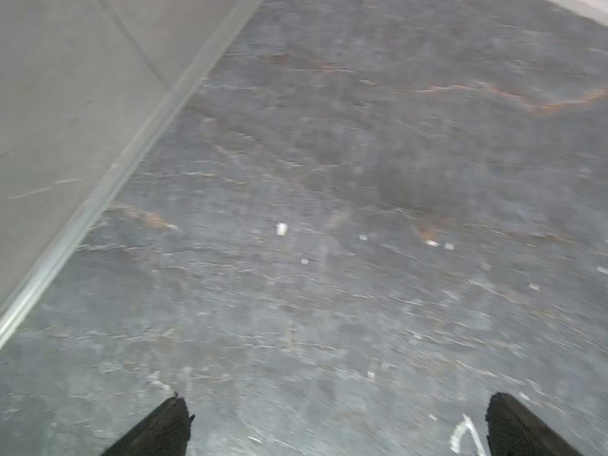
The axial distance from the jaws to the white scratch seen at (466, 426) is 8.6 centimetres.
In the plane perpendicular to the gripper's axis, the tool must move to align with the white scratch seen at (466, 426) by 9.6 centimetres right and 13.1 centimetres down.
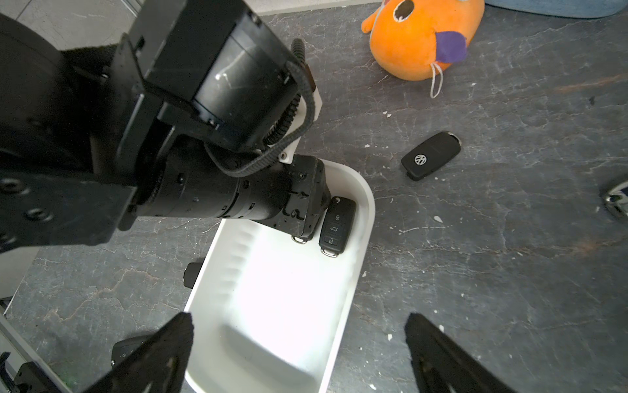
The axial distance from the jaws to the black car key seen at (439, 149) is 19.4 centimetres.
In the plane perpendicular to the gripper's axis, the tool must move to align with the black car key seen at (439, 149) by 16.0 centimetres right and 1.9 centimetres up.
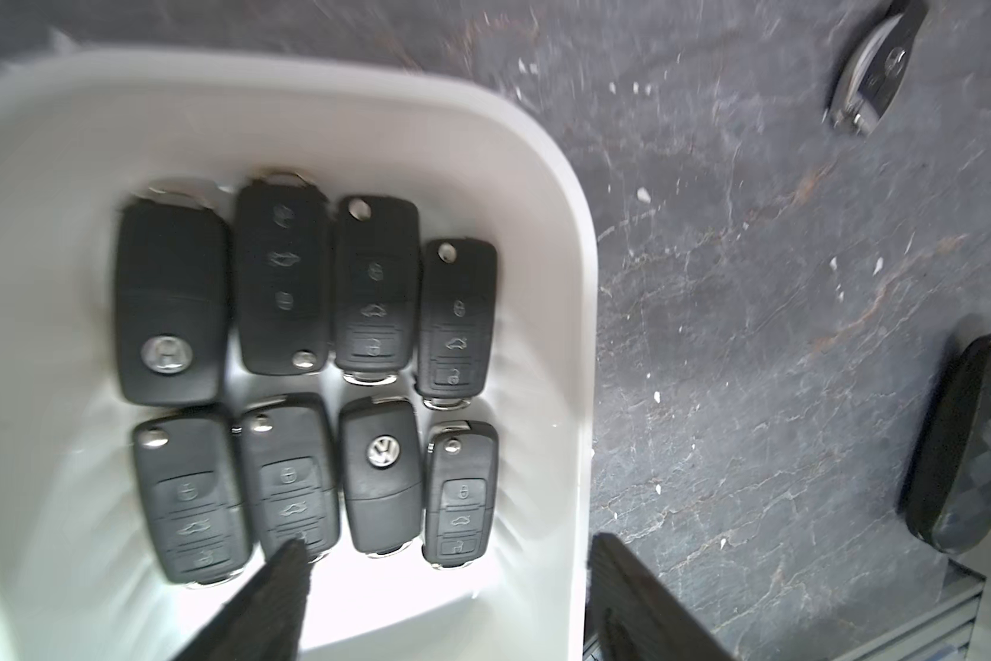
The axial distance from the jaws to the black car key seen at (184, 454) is 4.3 centimetres.
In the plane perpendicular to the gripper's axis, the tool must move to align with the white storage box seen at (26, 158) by 9.4 centimetres left and 8.2 centimetres up.
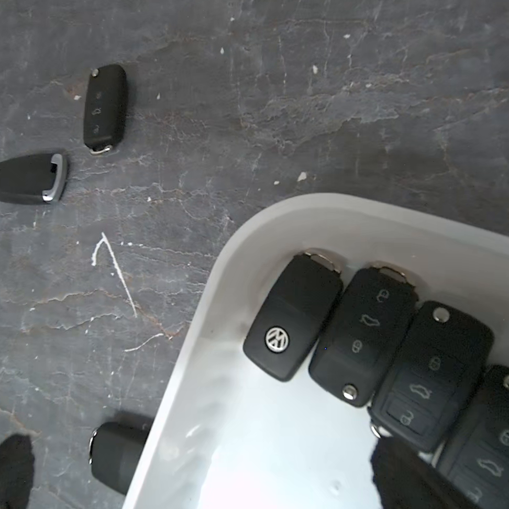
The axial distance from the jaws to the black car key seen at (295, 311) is 9.4 centimetres.
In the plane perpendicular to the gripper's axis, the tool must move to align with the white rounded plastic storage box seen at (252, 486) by 2.4 centimetres right and 10.9 centimetres down.
